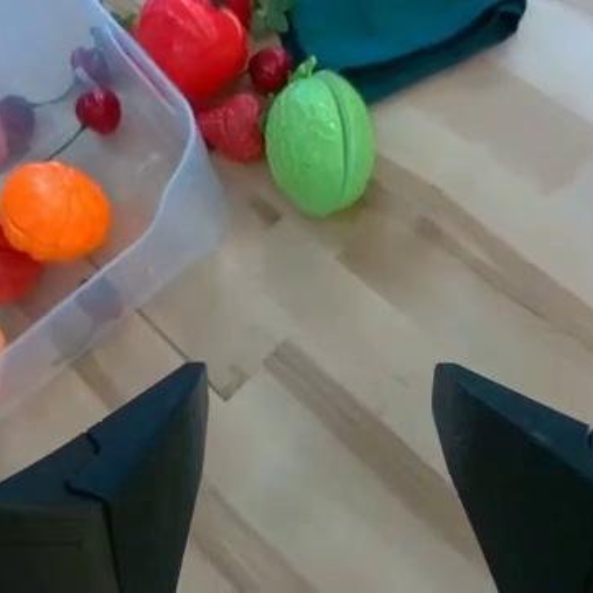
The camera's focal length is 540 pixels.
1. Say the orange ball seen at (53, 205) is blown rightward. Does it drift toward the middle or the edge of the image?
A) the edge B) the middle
B
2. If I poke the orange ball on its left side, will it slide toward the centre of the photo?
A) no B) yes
B
